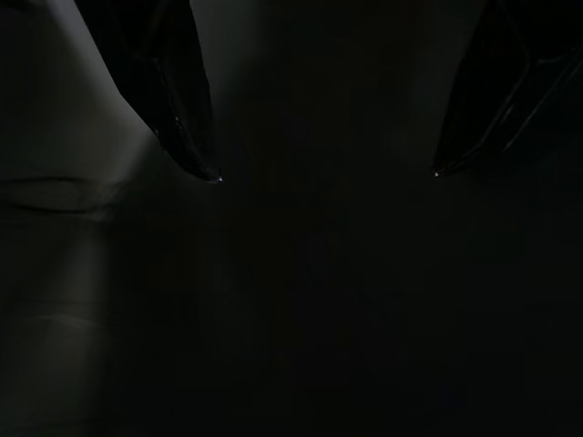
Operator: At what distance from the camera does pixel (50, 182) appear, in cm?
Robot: 9.0 cm.
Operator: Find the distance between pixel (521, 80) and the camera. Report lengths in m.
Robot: 0.068 m.
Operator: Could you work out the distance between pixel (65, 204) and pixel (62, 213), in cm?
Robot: 0.3 cm.
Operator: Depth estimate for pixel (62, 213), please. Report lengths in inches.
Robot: 3.8 in.
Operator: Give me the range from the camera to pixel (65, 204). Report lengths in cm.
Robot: 9.6 cm.
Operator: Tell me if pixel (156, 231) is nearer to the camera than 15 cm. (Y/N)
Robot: Y.
